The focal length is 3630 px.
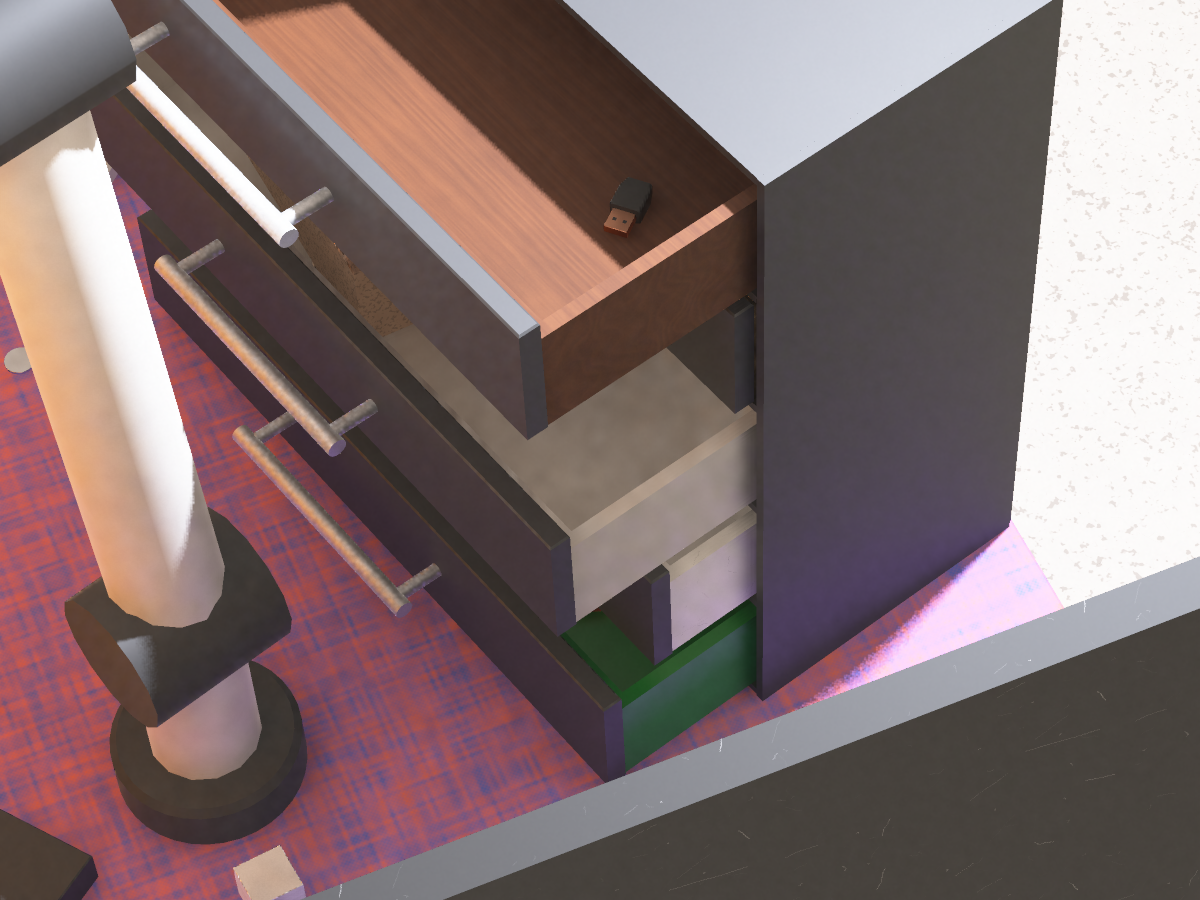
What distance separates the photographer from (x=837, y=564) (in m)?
1.941

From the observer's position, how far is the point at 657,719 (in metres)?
1.946

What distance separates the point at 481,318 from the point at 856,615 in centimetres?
44.7

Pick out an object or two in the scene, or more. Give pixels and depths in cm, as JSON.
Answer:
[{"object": "USB stick", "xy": [628, 206], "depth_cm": 172.7}]

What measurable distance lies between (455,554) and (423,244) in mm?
353

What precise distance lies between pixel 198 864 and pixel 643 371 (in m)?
0.358

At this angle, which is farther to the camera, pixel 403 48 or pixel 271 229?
pixel 403 48

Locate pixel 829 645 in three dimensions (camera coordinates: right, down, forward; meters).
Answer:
(0.127, 0.108, 2.001)

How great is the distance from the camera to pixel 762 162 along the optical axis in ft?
5.392

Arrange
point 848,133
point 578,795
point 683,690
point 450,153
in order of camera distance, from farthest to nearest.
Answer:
point 683,690 > point 450,153 > point 848,133 > point 578,795

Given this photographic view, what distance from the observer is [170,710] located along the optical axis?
183.7 centimetres

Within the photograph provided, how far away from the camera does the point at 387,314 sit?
1.905 meters

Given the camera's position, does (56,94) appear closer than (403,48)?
Yes

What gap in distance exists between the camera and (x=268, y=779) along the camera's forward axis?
1.933 meters

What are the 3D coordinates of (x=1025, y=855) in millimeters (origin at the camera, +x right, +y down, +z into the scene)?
(165, 157, 1405)

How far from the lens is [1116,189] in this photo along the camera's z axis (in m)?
3.290

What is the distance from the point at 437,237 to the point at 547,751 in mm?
434

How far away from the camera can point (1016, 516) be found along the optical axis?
308.4 centimetres
